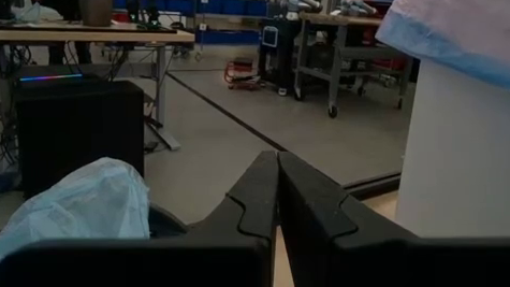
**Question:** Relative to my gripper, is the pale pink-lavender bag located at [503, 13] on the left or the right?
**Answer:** Right.

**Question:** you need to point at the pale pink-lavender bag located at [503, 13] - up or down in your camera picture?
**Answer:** Up.

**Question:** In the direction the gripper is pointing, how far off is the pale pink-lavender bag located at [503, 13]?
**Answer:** Roughly 0.131m.

